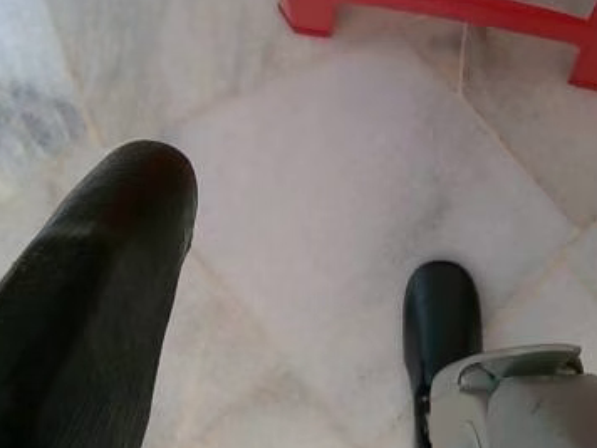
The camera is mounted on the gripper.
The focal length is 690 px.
Query: What's the range from the camera to point <31, 265>?
Result: 0.072 m.
Query: Range to point <307, 2>?
Result: 0.564 m.
Query: So how far away from us is point <108, 78> in this picture?
Result: 0.681 m.
Query: How far away from the viewer does point <309, 66> sit?
Result: 0.647 m.
Query: Distance of point <431, 111> from the lens?
Result: 0.629 m.
Query: Tell me the distance between the camera and point <450, 160>.
Result: 0.627 m.
Query: Along the viewing direction, how far away is point <233, 41>?
Result: 0.659 m.
Query: Tell me the distance between point <431, 111> and point <450, 160>.
Result: 0.049 m.
